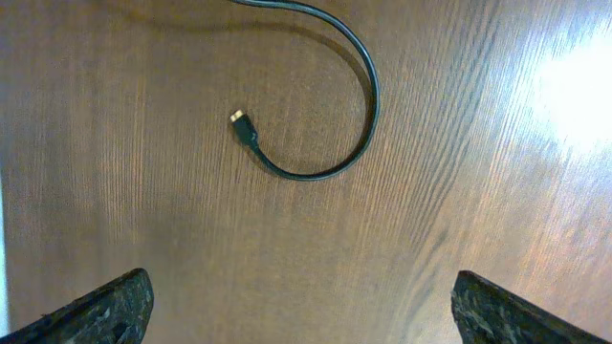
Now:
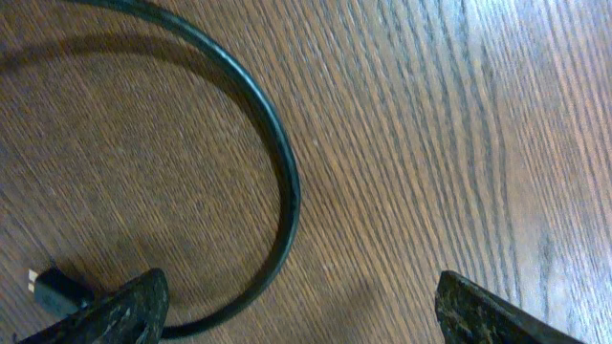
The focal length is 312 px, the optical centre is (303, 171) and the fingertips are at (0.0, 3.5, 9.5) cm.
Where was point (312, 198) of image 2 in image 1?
[368, 155]
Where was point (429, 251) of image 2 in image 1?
[397, 207]
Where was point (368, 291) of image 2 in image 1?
[363, 206]
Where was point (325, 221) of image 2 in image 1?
[366, 167]
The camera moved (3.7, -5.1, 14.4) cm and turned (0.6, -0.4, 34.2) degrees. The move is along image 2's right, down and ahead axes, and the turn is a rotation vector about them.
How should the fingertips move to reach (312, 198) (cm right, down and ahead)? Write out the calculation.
Match in image 1: (368, 155)
Lens distortion: small
With the camera's turn undone = (368, 155) rotated by (-0.6, 0.4, -34.2) degrees = (351, 124)
Parallax in y = 124 - 198 = -74 px
Pixels from centre = 124 - 171 = -47 px
Depth = (focal length * move down - pixels from centre * move ahead) / parallax = (312 * (-5.1) - (-47) * 14.4) / (-74) = (-1591.2 - (-676.8)) / (-74) = -914.4 / (-74) = 12.4 cm
Right of the camera = (x - centre x) * depth / focal length = (312 - 303) * 12.4 / 312 = 0.4 cm
Down from the camera = (y - centre y) * depth / focal length = (198 - 171) * 12.4 / 312 = 1.1 cm
From the fingertips = (right, down, depth) - fingertips = (0.4, 1.1, 12.4) - (0.0, 3.5, 9.5) = (0.4, -2.4, 2.9) cm
Between the fingers? no
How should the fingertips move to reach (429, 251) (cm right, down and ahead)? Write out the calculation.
Match in image 1: (397, 207)
Lens distortion: small
With the camera's turn undone = (397, 207) rotated by (-0.6, 0.4, -34.2) degrees = (404, 150)
Parallax in y = 150 - 251 = -101 px
Pixels from centre = 150 - 171 = -21 px
Depth = (focal length * move down - pixels from centre * move ahead) / parallax = (312 * (-5.1) - (-21) * 14.4) / (-101) = (-1591.2 - (-302.4)) / (-101) = -1288.8 / (-101) = 12.8 cm
Right of the camera = (x - centre x) * depth / focal length = (429 - 303) * 12.8 / 312 = 5.2 cm
Down from the camera = (y - centre y) * depth / focal length = (251 - 171) * 12.8 / 312 = 3.3 cm
From the fingertips = (right, down, depth) - fingertips = (5.2, 3.3, 12.8) - (0.0, 3.5, 9.5) = (5.2, -0.2, 3.3) cm
Between the fingers? no
